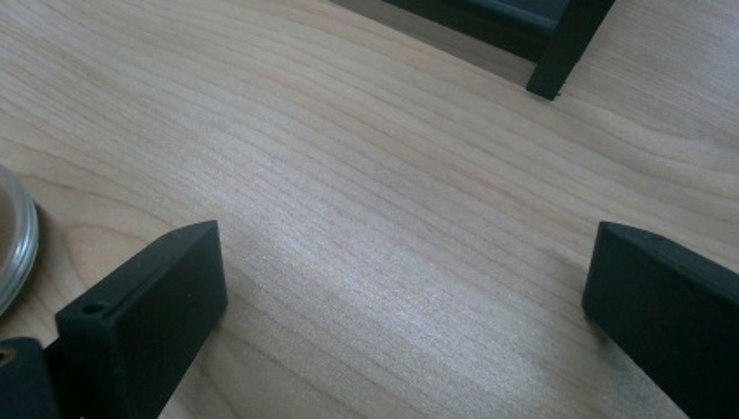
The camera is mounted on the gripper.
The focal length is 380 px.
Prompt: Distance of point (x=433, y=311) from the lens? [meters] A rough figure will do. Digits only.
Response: 0.12

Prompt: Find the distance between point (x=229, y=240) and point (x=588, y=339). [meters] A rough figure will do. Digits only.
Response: 0.12

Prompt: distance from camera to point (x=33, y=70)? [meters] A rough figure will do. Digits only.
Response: 0.16

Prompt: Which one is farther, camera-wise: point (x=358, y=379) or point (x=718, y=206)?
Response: point (x=718, y=206)

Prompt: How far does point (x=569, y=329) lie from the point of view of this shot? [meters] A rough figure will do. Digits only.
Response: 0.11

